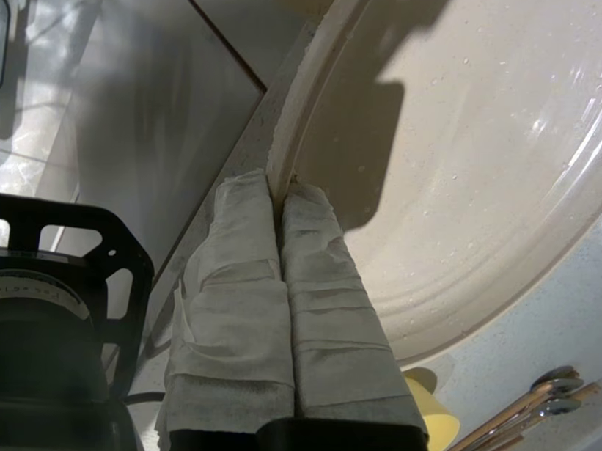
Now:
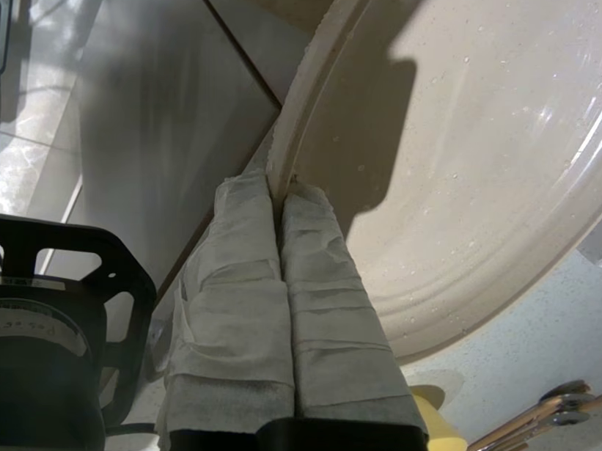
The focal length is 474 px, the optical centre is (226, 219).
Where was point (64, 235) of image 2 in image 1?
[68, 213]
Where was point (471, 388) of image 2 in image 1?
[462, 372]
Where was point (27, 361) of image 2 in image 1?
[35, 318]
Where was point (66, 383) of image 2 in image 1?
[72, 339]
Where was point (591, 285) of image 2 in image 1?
[569, 263]
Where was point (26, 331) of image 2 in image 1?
[33, 294]
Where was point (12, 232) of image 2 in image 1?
[18, 209]
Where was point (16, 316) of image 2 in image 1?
[23, 283]
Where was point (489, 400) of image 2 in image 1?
[481, 386]
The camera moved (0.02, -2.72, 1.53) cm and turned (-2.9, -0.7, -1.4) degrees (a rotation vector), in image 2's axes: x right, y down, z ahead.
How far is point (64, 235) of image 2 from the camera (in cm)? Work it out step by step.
In image 1: (68, 213)
Lens distortion: small
Corrected for the turn = (68, 213) rotated by (2.9, 0.7, 1.4) degrees = (75, 185)
Disparity in y = 185 − 235 = -50 px
Pixels from centre = 185 − 219 = -34 px
Depth = (focal length × move down − pixels from centre × move ahead) ÷ disparity = (474 × (-2.72) − (-34) × 1.53) ÷ (-50) = (-1289.28 − (-52.02)) ÷ (-50) = -1237.26 ÷ (-50) = 24.7 cm
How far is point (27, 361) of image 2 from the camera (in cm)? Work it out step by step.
In image 1: (35, 318)
Lens distortion: small
Corrected for the turn = (35, 318) rotated by (2.9, 0.7, 1.4) degrees = (41, 288)
Disparity in y = 288 − 361 = -73 px
Pixels from centre = 288 − 219 = 69 px
Depth = (focal length × move down − pixels from centre × move ahead) ÷ disparity = (474 × (-2.72) − 69 × 1.53) ÷ (-73) = (-1289.28 − 105.57) ÷ (-73) = -1394.85 ÷ (-73) = 19.1 cm
